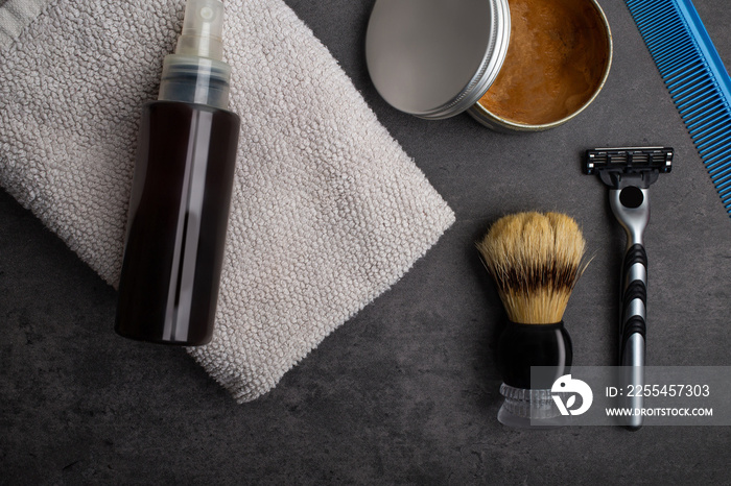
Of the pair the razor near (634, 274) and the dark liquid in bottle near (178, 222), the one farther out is the razor.
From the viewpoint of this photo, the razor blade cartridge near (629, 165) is 31.4 cm away.
